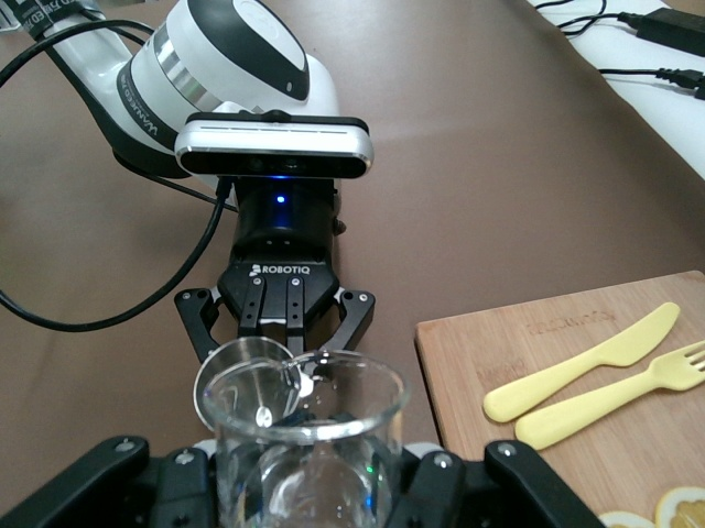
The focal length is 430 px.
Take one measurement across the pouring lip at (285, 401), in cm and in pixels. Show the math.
True span ~ 5.7 cm
Endpoints: (209, 411), (408, 385)
Span in pixels = sqrt((408 - 209)**2 + (411 - 385)**2) = 201 px
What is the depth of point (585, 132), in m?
0.507
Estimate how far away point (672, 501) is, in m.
0.243
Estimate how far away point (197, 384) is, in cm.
21.6
